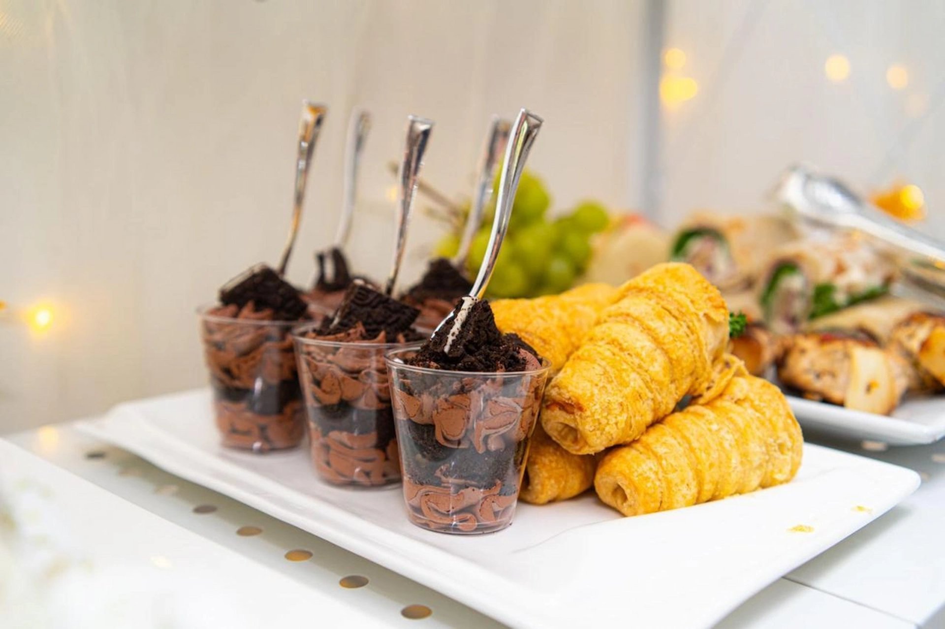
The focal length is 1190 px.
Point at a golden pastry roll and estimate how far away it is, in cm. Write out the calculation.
Pixel: (706, 452)
Endpoints: (598, 493), (795, 419)
Apparent span = sqrt((795 - 598)^2 + (493 - 419)^2) = 210 px
True span: about 7.1 cm
Depth = focal length * true span / apparent span = 1190 * 7.1 / 210 = 40.2 cm
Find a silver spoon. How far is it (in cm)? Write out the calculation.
Pixel: (503, 214)
Endpoints: (448, 350), (533, 114)
Apparent span = sqrt((533 - 448)^2 + (350 - 114)^2) = 251 px
True span: about 8.2 cm
Depth = focal length * true span / apparent span = 1190 * 8.2 / 251 = 38.9 cm
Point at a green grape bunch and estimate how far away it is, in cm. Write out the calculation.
Pixel: (534, 243)
Endpoints: (437, 254), (610, 222)
Apparent span = sqrt((610 - 437)^2 + (254 - 222)^2) = 176 px
True span: about 9.7 cm
Depth = focal length * true span / apparent span = 1190 * 9.7 / 176 = 65.6 cm
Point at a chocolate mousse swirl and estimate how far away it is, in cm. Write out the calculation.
Pixel: (466, 422)
Endpoints: (455, 530), (477, 301)
Apparent span = sqrt((477 - 455)^2 + (530 - 301)^2) = 230 px
True span: about 7.3 cm
Depth = focal length * true span / apparent span = 1190 * 7.3 / 230 = 37.8 cm
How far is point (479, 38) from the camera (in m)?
0.701
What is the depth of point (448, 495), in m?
0.381
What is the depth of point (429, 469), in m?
0.381
